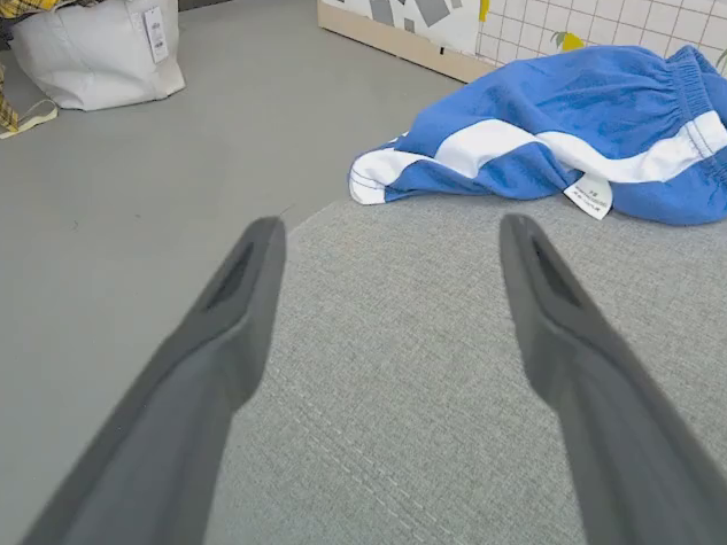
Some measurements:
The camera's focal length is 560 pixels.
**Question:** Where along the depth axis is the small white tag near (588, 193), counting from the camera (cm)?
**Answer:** It's roughly 32.4 centimeters from the lens.

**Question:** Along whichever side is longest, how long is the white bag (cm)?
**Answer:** 31.7 centimeters.

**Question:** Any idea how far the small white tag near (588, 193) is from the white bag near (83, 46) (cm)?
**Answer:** Looks like 109.0 centimeters.

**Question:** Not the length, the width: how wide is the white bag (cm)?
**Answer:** 21.5 centimeters

